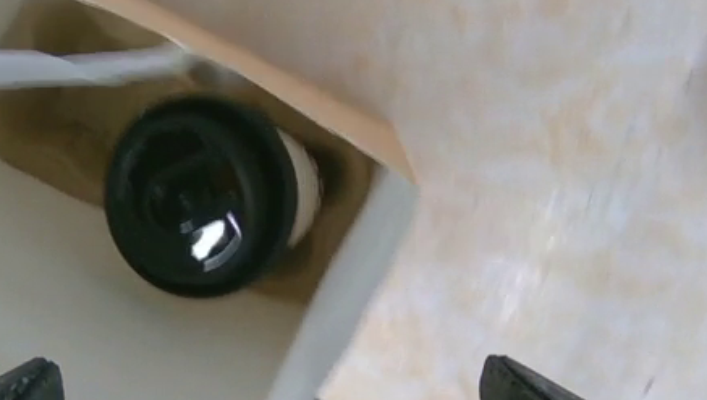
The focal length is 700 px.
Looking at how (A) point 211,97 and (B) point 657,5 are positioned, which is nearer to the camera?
(A) point 211,97

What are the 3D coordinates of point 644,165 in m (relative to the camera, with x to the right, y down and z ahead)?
(0.167, -0.018, 0.423)

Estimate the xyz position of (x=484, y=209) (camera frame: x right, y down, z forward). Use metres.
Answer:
(0.077, 0.007, 0.430)

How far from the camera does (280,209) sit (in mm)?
288

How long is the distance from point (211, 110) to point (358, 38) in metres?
0.156

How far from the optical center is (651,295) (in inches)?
17.11

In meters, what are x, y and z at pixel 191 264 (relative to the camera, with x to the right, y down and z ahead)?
(-0.066, 0.027, 0.280)

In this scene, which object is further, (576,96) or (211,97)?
(576,96)

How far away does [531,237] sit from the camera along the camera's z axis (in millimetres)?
432

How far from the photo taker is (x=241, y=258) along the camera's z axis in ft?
0.923

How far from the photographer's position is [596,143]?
42.2cm

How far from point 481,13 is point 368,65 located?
69 mm

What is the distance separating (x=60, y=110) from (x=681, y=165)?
1.203 feet

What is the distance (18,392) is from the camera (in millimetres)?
114

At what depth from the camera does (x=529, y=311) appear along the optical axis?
17.26 inches

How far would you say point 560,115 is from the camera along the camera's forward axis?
421mm

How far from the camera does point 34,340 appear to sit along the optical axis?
248mm

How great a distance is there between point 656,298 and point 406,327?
150 millimetres

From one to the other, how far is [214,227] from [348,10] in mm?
188

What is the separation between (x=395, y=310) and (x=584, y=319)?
116mm

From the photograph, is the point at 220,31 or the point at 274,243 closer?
the point at 274,243
